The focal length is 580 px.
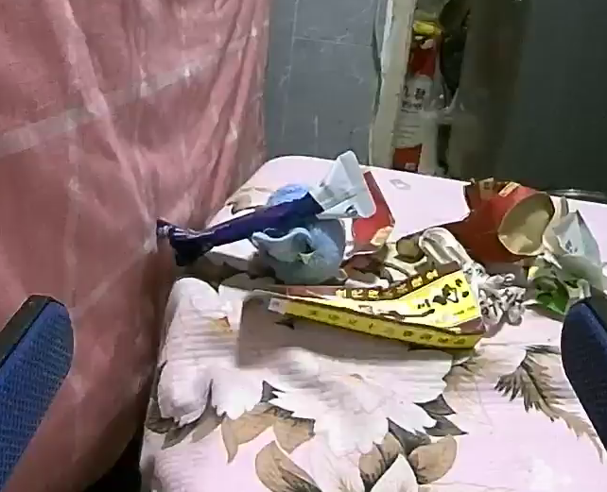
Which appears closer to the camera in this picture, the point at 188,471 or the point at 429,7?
the point at 188,471

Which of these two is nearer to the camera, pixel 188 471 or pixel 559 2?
pixel 188 471

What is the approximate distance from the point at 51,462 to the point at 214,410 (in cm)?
9.5

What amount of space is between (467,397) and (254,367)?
0.417 ft

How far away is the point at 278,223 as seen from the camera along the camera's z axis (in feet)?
1.20

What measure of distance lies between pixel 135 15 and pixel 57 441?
0.24m

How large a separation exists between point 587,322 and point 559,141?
4.728 ft

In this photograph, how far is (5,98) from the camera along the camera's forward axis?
190 mm

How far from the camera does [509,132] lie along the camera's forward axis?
1377 millimetres

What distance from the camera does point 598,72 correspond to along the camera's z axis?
129.2cm

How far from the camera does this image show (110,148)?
29.6 centimetres

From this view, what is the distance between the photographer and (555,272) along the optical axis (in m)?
0.39

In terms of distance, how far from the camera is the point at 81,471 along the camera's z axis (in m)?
0.31

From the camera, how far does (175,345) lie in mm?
360

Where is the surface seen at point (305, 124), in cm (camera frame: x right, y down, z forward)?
(0.4, -21.9, 102.9)

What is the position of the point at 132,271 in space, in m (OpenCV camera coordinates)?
(-0.109, 0.019, 0.364)

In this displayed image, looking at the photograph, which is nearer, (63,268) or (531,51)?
(63,268)

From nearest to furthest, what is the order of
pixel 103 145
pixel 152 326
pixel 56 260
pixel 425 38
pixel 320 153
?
1. pixel 56 260
2. pixel 103 145
3. pixel 152 326
4. pixel 320 153
5. pixel 425 38

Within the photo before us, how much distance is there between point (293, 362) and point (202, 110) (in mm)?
270

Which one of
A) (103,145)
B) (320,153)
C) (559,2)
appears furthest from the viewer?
(559,2)

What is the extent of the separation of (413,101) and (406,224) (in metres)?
1.47

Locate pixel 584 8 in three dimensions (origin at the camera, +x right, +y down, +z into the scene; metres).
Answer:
(0.700, -0.558, 1.221)

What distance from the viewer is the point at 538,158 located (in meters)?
1.40
